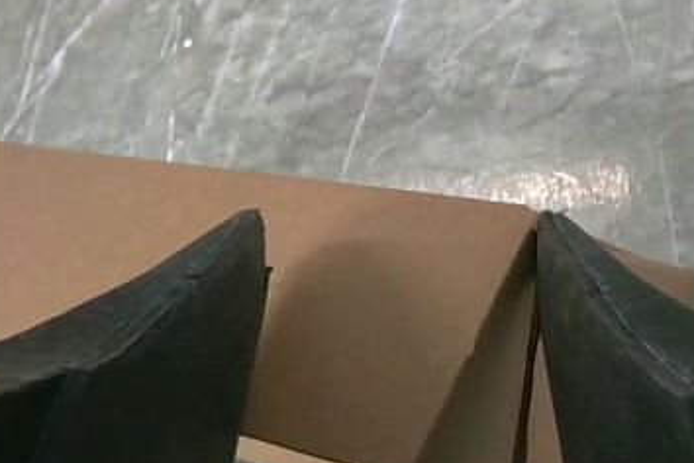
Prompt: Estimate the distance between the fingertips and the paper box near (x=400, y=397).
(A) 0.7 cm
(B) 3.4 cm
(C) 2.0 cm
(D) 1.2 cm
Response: B

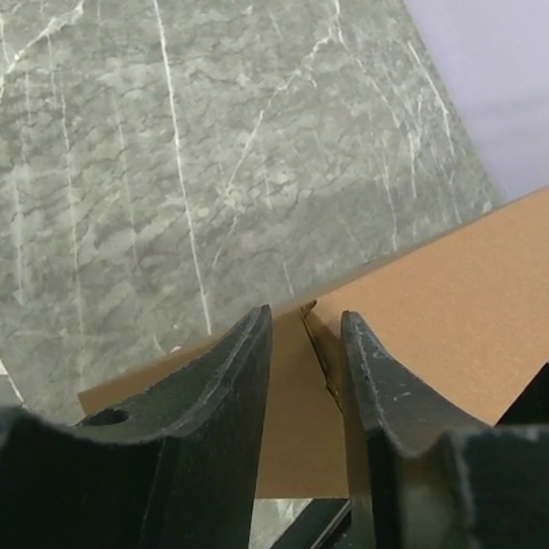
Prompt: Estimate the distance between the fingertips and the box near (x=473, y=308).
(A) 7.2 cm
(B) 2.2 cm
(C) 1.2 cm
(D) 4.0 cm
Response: A

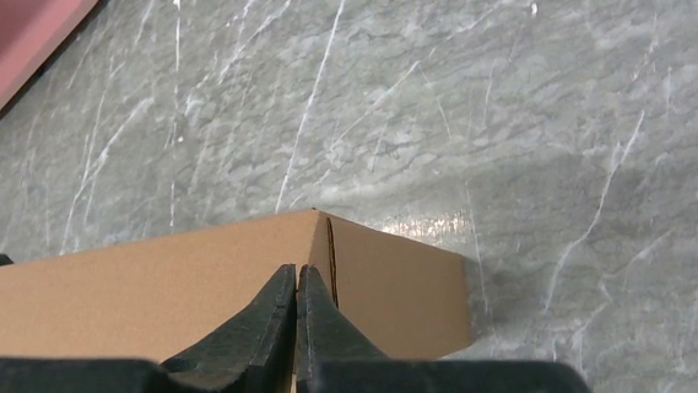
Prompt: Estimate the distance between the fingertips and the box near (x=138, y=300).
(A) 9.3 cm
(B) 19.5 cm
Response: A

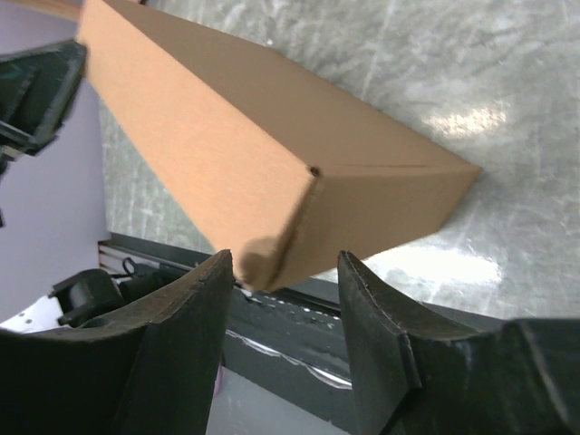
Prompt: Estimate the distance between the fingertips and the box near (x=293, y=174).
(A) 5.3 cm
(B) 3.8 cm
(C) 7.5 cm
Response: B

